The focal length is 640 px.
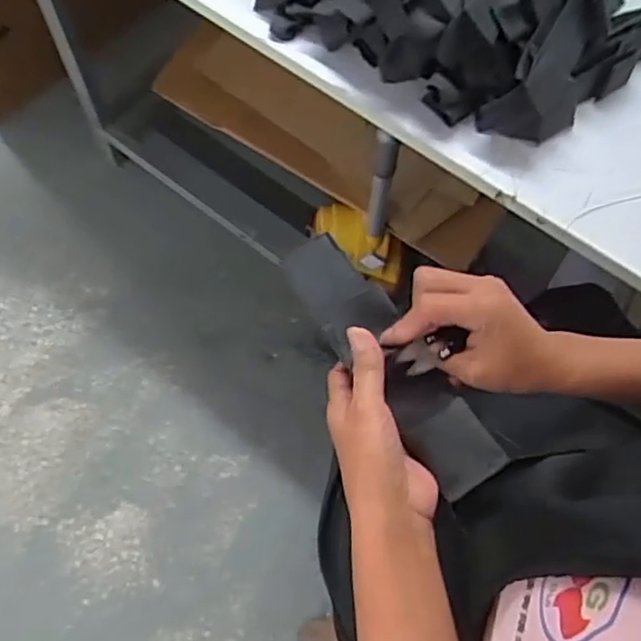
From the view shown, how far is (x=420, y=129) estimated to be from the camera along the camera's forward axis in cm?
65.5

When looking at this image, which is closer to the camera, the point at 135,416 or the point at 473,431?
the point at 473,431

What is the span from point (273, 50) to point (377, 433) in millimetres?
518

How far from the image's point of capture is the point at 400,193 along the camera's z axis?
1188 mm

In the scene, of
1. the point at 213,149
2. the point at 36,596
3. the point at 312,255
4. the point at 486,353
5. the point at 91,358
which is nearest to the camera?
the point at 486,353

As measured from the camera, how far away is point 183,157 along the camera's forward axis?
61.22 inches

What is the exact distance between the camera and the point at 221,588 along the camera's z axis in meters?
1.20

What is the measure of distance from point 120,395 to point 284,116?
2.165ft

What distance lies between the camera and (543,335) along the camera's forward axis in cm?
41.2

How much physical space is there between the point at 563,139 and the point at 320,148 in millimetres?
636

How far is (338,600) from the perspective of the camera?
529mm

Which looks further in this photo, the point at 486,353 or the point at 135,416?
the point at 135,416

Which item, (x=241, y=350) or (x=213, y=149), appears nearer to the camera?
(x=241, y=350)

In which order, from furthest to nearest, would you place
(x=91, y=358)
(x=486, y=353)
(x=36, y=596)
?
1. (x=91, y=358)
2. (x=36, y=596)
3. (x=486, y=353)

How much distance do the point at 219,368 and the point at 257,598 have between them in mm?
468

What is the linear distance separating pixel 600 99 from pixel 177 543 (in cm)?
102.6

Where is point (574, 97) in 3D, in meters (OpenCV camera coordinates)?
(0.259, -0.227, 0.654)

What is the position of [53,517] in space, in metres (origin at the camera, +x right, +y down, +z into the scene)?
(-0.517, 0.381, 1.244)

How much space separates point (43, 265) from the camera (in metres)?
1.44

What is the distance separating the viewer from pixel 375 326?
1.354 feet

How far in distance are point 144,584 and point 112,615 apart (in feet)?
0.24

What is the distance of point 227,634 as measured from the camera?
3.825 feet

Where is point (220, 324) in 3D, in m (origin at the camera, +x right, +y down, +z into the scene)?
(-0.223, 0.009, 1.425)
